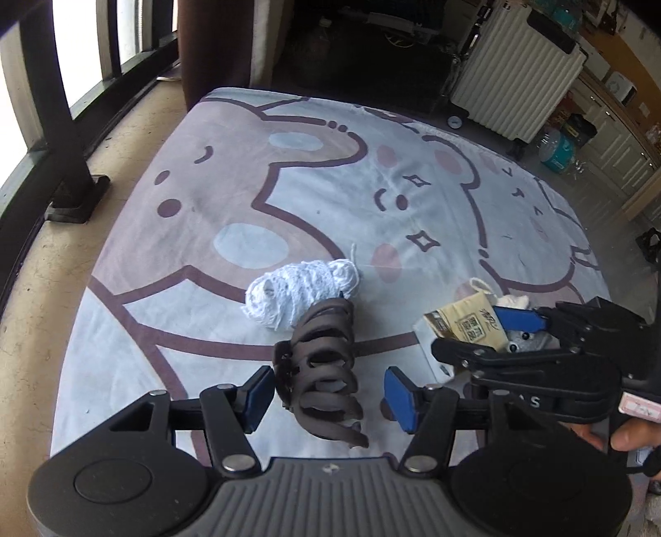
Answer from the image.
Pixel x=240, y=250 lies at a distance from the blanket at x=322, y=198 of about 10.0 cm.
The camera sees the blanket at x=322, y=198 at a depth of 29.3 cm.
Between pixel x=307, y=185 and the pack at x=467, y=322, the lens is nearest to the pack at x=467, y=322.
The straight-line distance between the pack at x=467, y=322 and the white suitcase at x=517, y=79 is 93.4 cm.
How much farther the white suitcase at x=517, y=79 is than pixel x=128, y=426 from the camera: 55.6 cm.
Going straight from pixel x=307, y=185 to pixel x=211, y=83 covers 27.8 cm.
